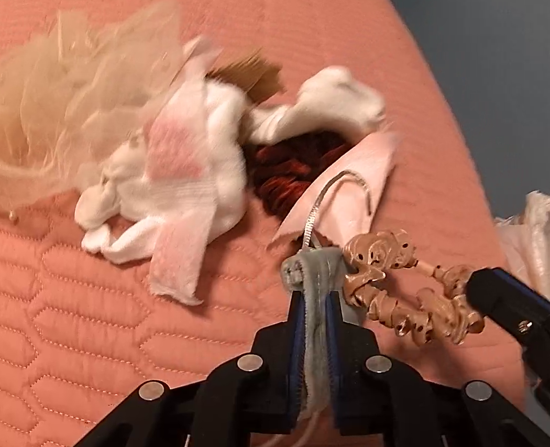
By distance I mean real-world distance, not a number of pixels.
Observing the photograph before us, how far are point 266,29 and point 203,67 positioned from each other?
0.169 metres

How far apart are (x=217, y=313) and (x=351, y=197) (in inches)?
3.74

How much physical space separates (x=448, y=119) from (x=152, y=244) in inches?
12.06

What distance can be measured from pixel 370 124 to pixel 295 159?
5.4 cm

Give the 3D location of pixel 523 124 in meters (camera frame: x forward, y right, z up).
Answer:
(0.640, 0.651, 0.266)

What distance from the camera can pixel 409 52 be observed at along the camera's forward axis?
346mm

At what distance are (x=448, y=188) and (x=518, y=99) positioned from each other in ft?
2.357

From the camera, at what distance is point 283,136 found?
0.620 feet

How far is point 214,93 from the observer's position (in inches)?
6.06

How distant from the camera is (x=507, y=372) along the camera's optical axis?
0.567ft

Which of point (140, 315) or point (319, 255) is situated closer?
point (319, 255)

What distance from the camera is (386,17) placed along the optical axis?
38.6 centimetres

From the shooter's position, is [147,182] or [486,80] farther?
[486,80]

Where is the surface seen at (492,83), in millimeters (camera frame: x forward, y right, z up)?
(732, 636, 425)

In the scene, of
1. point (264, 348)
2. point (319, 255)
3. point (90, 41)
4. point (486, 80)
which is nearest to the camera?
point (264, 348)

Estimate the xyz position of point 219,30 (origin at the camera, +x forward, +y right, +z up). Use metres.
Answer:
(0.256, -0.056, 0.177)

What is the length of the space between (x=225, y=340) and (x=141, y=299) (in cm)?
4.9

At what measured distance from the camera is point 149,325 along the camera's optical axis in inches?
5.85

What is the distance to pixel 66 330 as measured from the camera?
132 millimetres

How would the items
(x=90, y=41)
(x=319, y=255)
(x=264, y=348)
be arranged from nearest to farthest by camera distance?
(x=264, y=348) → (x=319, y=255) → (x=90, y=41)

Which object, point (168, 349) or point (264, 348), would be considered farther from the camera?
point (168, 349)

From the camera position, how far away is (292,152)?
0.196 metres

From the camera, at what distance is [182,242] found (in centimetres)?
14.8
